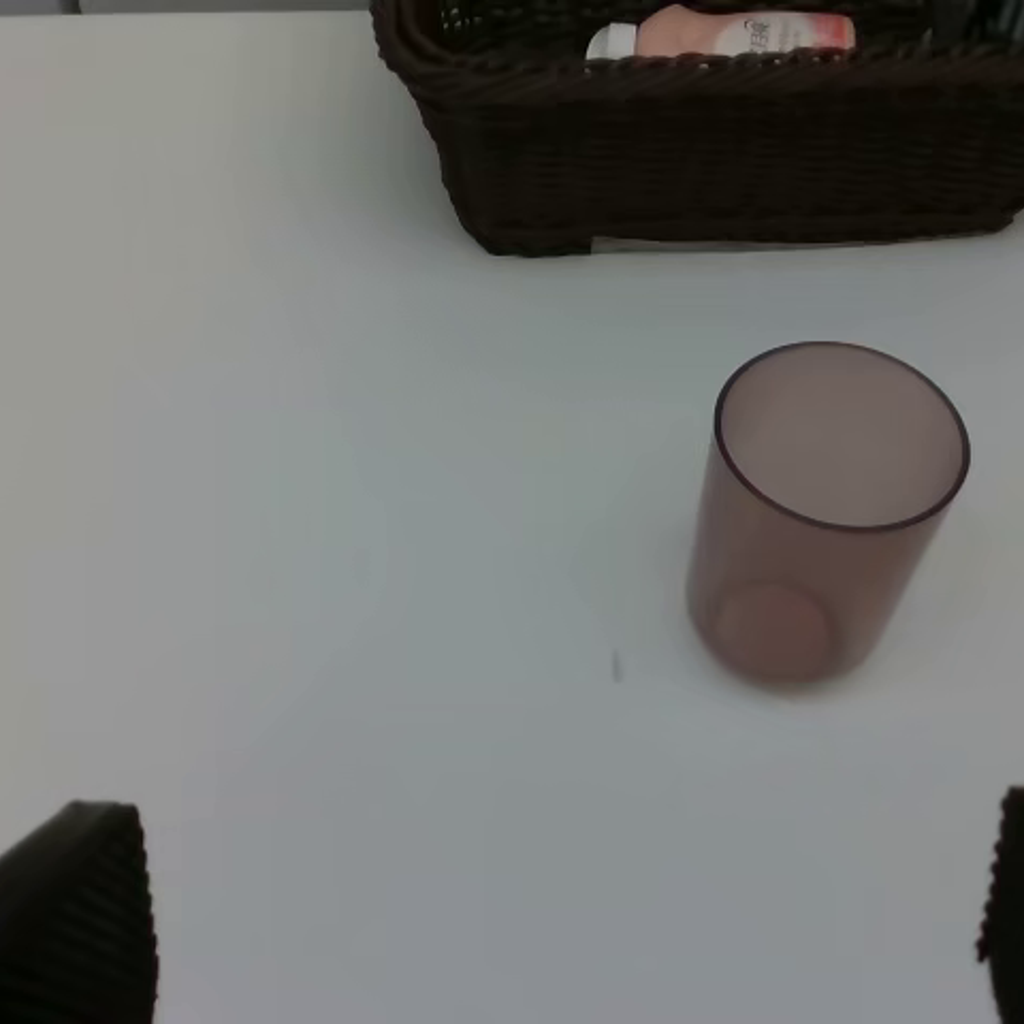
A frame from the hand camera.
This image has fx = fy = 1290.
**Question:** Would the NumPy slice img[:, :img.shape[1] // 2] include the mauve cup?
**Answer:** No

**Question:** Moving the mauve cup which way, left or right, would make it more off-centre in the picture?
**Answer:** Right

